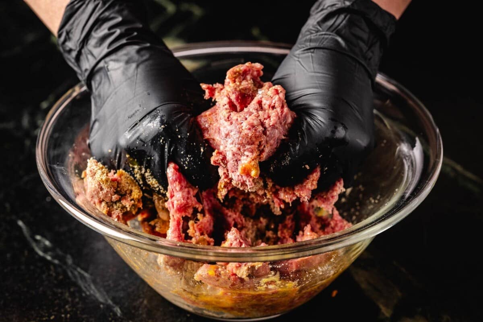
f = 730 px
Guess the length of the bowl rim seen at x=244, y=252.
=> Around 260 millimetres
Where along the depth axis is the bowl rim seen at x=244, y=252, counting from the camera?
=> Around 461 millimetres
